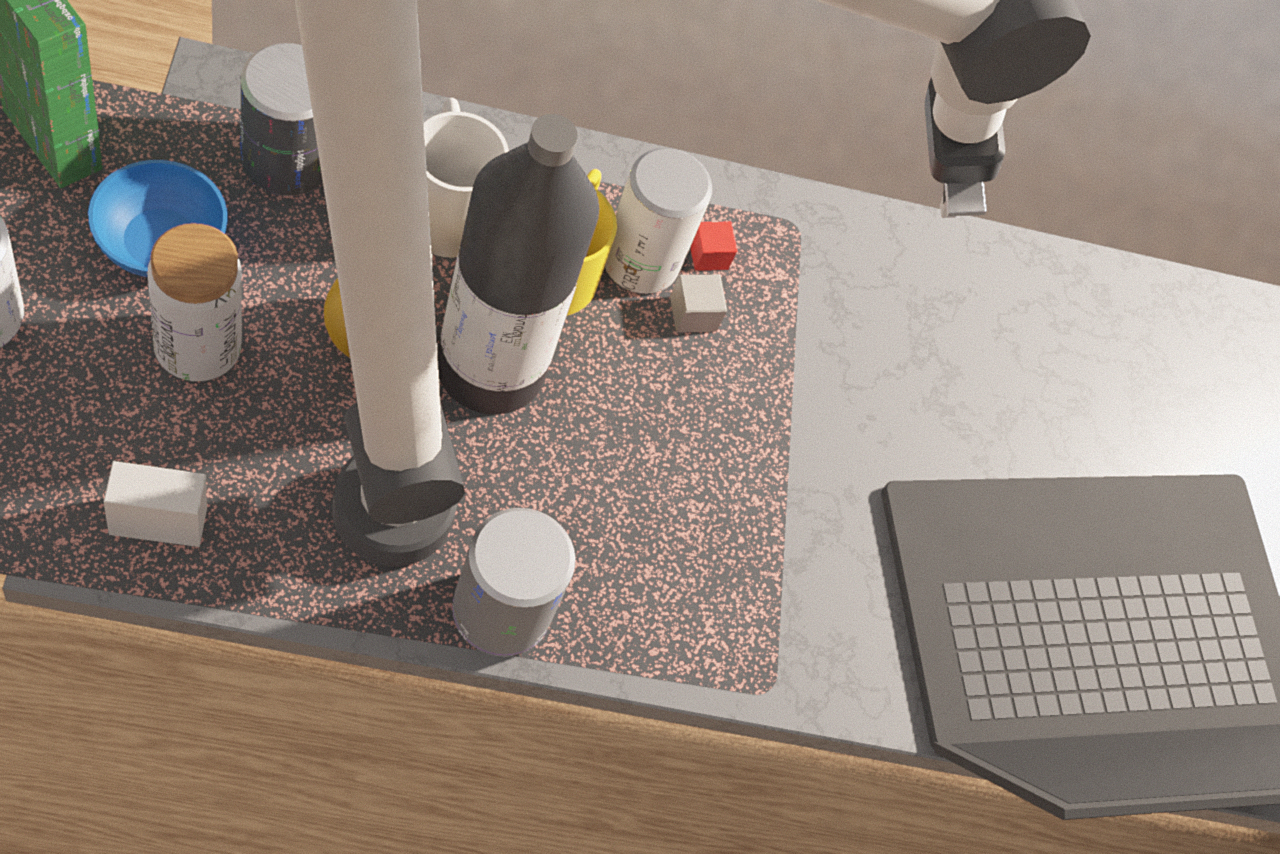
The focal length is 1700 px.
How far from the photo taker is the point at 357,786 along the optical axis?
6.749 ft

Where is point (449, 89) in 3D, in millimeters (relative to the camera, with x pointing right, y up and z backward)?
(-191, 338, -1707)

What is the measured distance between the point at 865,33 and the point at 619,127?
28.5cm

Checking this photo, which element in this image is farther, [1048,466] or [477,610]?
[1048,466]

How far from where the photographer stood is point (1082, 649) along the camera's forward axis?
1.34 m

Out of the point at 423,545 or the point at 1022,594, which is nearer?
the point at 423,545

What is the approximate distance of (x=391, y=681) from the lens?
212.5cm

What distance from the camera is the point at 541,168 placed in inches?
43.38

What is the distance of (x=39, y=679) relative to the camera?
80.15 inches

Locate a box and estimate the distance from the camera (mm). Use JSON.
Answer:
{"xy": [156, 504], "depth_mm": 1189}

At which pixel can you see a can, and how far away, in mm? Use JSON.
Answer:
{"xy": [657, 219], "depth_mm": 1324}

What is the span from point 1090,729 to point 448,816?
0.98m

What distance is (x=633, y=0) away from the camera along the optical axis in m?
1.56

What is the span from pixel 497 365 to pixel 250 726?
37.85 inches

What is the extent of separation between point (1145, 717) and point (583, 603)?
0.45 meters

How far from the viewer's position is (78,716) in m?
2.03

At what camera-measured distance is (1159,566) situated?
139.5 cm

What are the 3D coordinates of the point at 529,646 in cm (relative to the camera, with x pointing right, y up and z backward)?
(-8.1, -16.1, -124.8)
